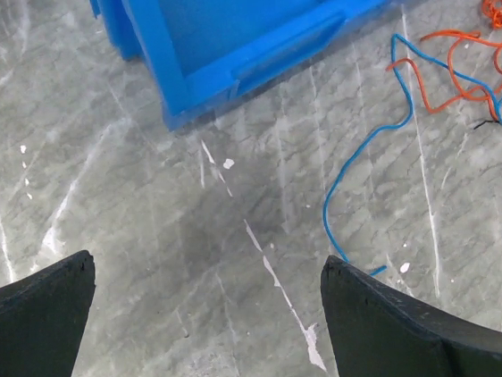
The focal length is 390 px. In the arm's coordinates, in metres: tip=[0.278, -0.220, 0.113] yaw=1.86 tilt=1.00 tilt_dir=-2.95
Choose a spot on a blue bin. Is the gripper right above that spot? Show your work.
Blue bin: pixel (217, 46)
Where the gripper would land: (189, 260)
Error right in the image ≈ 0.014 m
Error up in the image ≈ 0.140 m
Image right, in the arm's axes = (cos(yaw), sin(yaw)) = (cos(1.86), sin(1.86)) = (-0.285, 0.958)
Image up, in the arm's axes = (-sin(yaw), cos(yaw)) = (-0.958, -0.285)
Move = error right * image right + error up * image up = 0.014 * (-0.285, 0.958) + 0.140 * (-0.958, -0.285) = (-0.138, -0.026) m
New position = tip + move = (0.278, -0.220) + (-0.138, -0.026) = (0.140, -0.246) m
Length of the move = sqrt((-0.138)^2 + (-0.026)^2) = 0.140 m
Lined up (within 0.02 m)? 0.140 >= 0.02, so no
